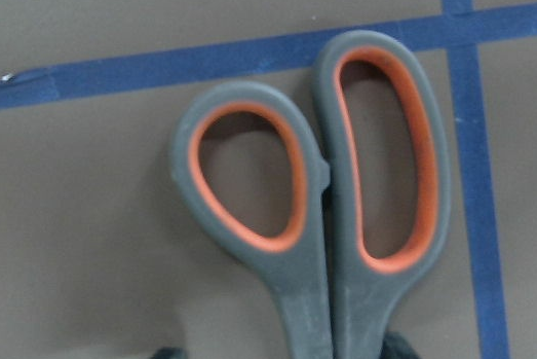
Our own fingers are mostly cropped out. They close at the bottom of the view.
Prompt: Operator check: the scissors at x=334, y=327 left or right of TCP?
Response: Right

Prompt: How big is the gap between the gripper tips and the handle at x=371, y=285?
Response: 4.6 centimeters

